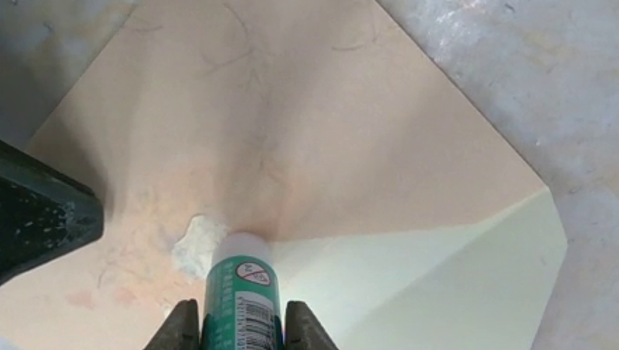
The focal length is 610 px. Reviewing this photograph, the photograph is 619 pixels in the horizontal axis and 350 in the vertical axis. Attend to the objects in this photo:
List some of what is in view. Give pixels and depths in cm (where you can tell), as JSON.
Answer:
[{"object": "letter", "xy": [427, 308], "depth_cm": 19.4}, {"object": "green-and-white glue stick", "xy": [241, 336]}]

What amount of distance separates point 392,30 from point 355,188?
4.4cm

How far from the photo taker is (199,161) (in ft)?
0.556

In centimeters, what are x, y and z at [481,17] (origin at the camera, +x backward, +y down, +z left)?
(-15.6, -3.8, -4.2)

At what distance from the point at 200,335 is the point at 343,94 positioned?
7.3cm

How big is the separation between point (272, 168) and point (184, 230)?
0.110ft

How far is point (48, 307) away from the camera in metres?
0.191

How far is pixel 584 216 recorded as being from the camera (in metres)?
0.182

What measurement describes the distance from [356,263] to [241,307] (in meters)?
0.061

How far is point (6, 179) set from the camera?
0.445 feet

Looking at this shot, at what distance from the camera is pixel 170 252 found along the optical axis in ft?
0.598

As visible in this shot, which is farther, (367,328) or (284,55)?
(367,328)

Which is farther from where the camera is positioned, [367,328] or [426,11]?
[367,328]

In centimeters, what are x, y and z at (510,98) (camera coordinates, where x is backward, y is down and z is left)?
(-16.5, -2.0, -5.2)

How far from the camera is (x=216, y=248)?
17.7 centimetres

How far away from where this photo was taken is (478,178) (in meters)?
0.175

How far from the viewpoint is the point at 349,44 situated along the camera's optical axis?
157mm
